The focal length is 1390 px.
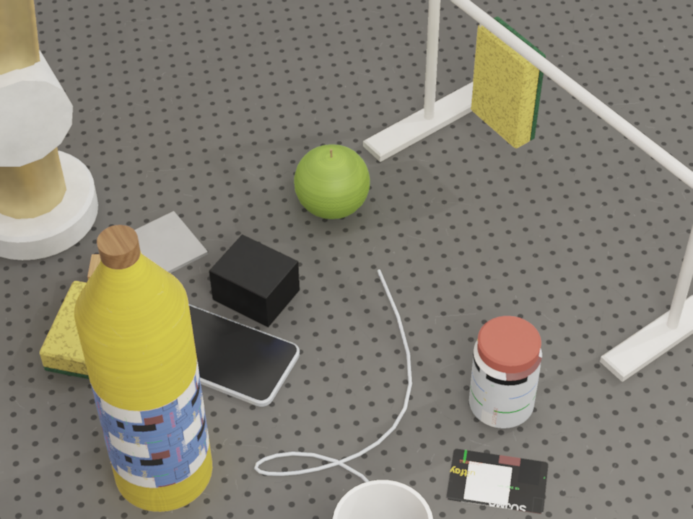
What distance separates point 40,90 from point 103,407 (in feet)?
1.072

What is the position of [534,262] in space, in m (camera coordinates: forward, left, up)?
(1.410, -0.191, -0.003)

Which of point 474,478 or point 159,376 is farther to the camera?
point 474,478

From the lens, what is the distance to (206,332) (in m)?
1.344

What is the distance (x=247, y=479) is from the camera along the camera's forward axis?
124.5cm

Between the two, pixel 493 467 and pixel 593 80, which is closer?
pixel 493 467

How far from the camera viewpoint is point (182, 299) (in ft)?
3.525

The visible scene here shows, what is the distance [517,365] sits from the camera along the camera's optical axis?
3.949ft

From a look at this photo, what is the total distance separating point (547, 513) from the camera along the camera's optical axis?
1.220m

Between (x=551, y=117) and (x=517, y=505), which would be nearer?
(x=517, y=505)

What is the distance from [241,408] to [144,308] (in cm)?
28.1

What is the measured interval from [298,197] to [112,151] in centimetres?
23.2

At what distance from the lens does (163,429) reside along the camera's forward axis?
113.2 centimetres

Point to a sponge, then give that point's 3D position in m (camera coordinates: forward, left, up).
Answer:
(506, 87), at (1.375, -0.158, 0.170)

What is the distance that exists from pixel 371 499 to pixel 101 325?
270mm

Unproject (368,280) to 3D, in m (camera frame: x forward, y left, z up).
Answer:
(1.397, -0.022, -0.021)

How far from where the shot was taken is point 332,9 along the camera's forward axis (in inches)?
65.99

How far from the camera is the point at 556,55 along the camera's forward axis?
1617mm
